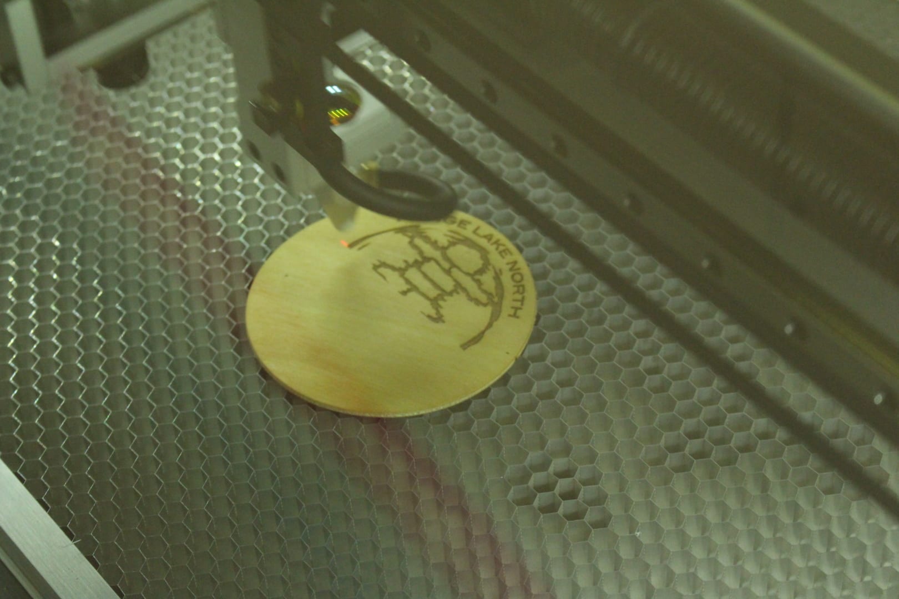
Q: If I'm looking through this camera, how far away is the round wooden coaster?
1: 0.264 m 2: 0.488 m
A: 2
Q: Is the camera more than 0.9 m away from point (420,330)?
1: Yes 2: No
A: 2
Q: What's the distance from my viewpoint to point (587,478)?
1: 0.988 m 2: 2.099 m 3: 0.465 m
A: 3
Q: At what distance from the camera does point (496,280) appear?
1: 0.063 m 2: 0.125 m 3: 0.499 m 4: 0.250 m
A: 3
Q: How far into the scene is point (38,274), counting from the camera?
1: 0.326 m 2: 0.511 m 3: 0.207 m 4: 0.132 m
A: 2
